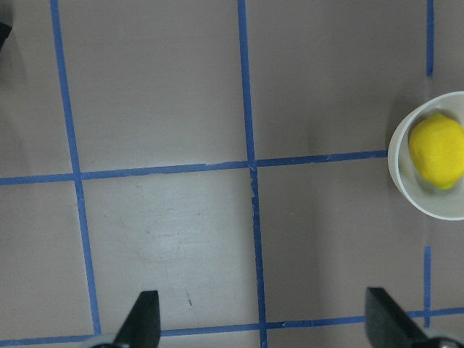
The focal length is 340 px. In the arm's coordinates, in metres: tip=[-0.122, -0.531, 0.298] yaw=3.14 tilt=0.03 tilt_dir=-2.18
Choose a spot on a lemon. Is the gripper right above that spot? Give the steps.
Lemon: at (437, 148)
Where the gripper would land: (241, 196)
Gap right in the picture ≈ 0.235 m
Gap up in the picture ≈ 0.061 m
Picture right, in the arm's axes = (cos(yaw), sin(yaw)) = (cos(3.14), sin(3.14)) = (-1.000, 0.002)
Picture up, in the arm's axes = (-sin(yaw), cos(yaw)) = (-0.002, -1.000)
Move = gap right × picture right + gap up × picture up = 0.235 × (-1.000, 0.002) + 0.061 × (-0.002, -1.000) = (-0.235, -0.061) m
Goal = tip + move = (-0.122, -0.531) + (-0.235, -0.061) = (-0.357, -0.592) m
Length of the move = √((-0.235)² + (-0.061)²) = 0.243 m
Lined up (within 0.02 m)? 0.243 ≥ 0.02, so no
